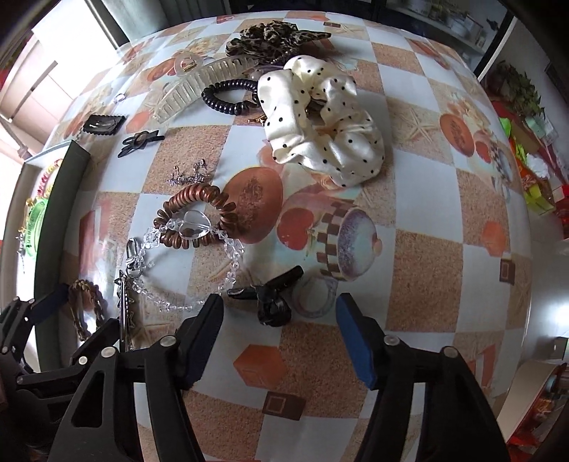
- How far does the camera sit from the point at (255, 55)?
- 0.136 m
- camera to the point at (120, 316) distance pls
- 0.121 m
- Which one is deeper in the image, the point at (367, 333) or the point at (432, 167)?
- The point at (432, 167)
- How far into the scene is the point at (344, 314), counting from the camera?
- 0.100 m
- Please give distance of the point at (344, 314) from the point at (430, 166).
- 0.134 m
